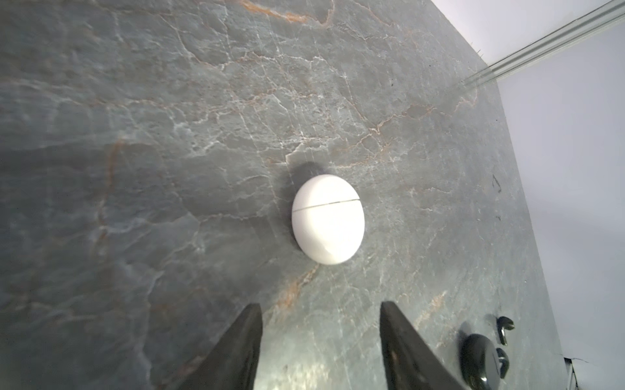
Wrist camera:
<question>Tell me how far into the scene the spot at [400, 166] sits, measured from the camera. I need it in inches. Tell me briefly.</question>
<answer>The distance between the lens and the spot at [400, 166] is 8.4 inches.</answer>
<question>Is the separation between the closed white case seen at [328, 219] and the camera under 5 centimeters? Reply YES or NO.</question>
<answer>NO</answer>
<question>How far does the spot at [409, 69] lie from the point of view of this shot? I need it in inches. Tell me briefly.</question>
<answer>Measured from the camera, the spot at [409, 69] is 10.5 inches away.</answer>
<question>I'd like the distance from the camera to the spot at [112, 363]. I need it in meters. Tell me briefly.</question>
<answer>The estimated depth of the spot at [112, 363] from the camera is 0.077 meters.</answer>
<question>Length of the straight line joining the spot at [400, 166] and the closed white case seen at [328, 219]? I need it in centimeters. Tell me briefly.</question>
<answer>From the spot at [400, 166] to the closed white case seen at [328, 219] it is 12.5 centimeters.</answer>
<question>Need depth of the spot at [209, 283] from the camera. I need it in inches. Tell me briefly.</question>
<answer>In camera coordinates, the spot at [209, 283] has a depth of 3.9 inches.</answer>
